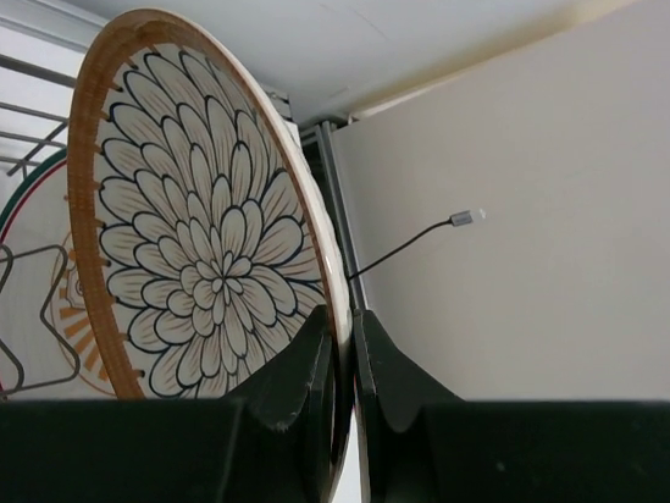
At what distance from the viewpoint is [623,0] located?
2.281 feet

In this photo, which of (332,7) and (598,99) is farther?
(598,99)

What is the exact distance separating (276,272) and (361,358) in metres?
0.095

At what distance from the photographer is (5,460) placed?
1.26 inches

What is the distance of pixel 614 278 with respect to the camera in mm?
689

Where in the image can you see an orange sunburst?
(77,322)

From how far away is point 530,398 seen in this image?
76.1cm

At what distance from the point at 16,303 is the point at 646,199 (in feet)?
2.446

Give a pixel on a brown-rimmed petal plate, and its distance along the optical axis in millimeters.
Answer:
[211, 255], 211 millimeters

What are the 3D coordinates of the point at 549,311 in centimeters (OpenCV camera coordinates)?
(33.6, 9.4, 74.0)

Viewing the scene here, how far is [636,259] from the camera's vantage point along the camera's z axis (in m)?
0.673

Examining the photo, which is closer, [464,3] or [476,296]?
[464,3]

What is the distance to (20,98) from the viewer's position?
14.81 inches

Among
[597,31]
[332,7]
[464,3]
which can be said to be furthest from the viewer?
[597,31]

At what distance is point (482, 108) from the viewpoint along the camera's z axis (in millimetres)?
783

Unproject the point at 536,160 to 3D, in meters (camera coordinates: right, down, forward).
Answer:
(0.317, -0.143, 0.743)

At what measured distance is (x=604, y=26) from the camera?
68.1 centimetres

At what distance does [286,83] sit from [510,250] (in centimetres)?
44.7

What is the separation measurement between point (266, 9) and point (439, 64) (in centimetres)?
36.1
